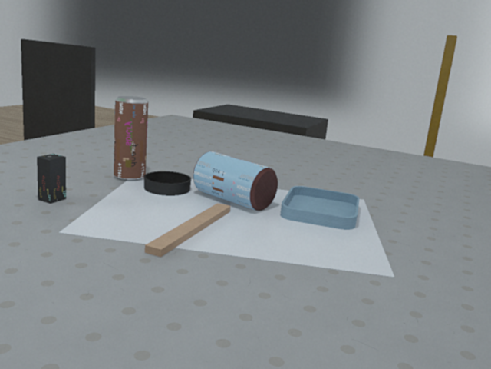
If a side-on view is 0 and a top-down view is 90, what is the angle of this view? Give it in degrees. 16
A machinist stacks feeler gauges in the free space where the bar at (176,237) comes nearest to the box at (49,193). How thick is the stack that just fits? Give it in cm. 19
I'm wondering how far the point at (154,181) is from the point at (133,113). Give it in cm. 12
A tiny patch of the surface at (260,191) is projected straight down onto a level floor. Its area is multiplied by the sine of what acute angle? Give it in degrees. 0
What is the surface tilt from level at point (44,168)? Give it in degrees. 90
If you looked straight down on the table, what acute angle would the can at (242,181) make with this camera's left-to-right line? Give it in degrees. 39
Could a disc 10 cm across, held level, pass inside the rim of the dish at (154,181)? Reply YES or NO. NO
